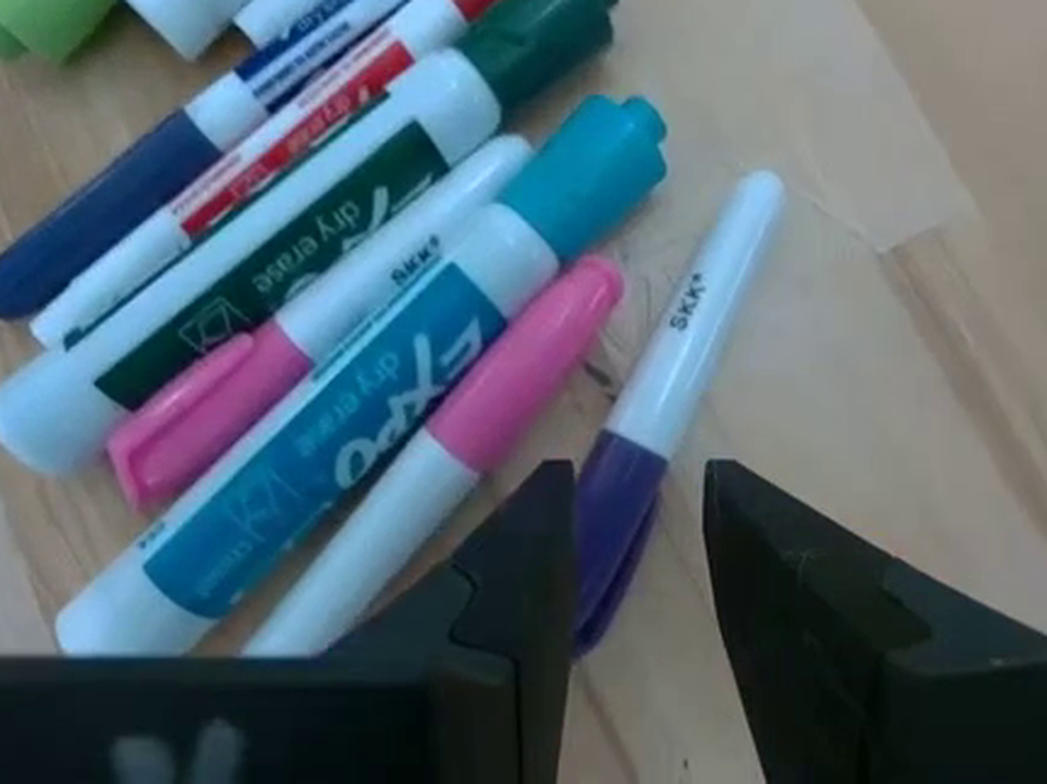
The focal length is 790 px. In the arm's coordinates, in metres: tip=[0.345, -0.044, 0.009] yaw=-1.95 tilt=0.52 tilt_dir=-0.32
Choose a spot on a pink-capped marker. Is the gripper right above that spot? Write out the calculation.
Pink-capped marker: at (460, 445)
Spot straight below the gripper: (635, 482)
Error right in the picture ~ -0.027 m
Error up in the picture ~ 0.005 m
Picture right, in the arm's axes = (cos(yaw), sin(yaw)) = (cos(-1.95), sin(-1.95)) = (-0.370, -0.929)
Picture up, in the arm's axes = (-sin(yaw), cos(yaw)) = (0.929, -0.370)
Move = error right * picture right + error up * picture up = -0.027 * (-0.370, -0.929) + 0.005 * (0.929, -0.370) = (0.015, 0.023) m
Target = tip + move = (0.345, -0.044) + (0.015, 0.023) = (0.360, -0.021) m
Length of the move = sqrt(0.015**2 + 0.023**2) = 0.027 m
Lined up (within 0.02 m)? 0.027 >= 0.02, so no
